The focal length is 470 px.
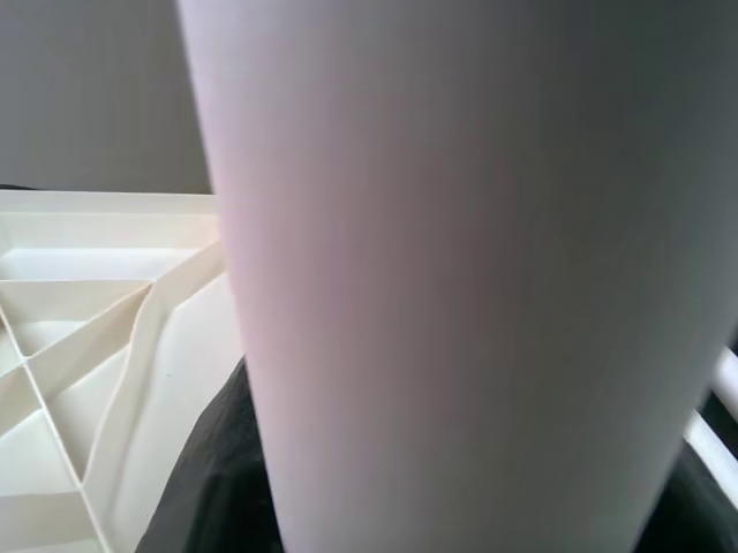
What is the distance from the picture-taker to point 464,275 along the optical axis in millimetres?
46

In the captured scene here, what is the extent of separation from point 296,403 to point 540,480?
0.105 feet

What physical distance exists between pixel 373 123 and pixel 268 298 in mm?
25

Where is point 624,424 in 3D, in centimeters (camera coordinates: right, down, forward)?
(3.0, 1.8, 5.5)

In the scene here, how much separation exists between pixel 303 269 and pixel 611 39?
0.117 ft

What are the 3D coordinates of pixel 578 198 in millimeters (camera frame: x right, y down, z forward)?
(20, -7, 43)

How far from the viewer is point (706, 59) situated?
39mm

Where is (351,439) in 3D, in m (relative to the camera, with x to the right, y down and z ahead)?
(-0.002, 0.021, 0.057)

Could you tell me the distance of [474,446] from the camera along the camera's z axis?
0.180 ft

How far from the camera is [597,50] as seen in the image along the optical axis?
3.9cm

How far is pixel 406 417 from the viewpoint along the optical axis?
0.054 m

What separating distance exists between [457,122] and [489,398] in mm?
30

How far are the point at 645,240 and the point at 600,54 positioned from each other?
0.060 feet

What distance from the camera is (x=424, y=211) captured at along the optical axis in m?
0.044

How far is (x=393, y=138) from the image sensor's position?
4.3cm

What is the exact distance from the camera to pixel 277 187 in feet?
0.159

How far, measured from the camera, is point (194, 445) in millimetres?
62

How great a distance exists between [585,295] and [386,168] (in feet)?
0.079
